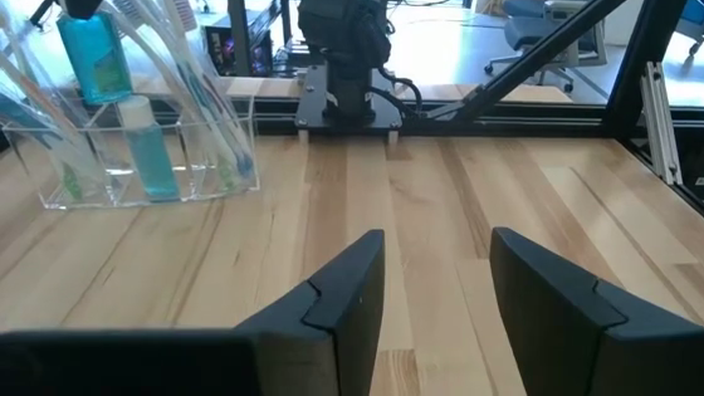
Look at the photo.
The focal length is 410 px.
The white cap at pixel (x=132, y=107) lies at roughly 33 cm from the camera.
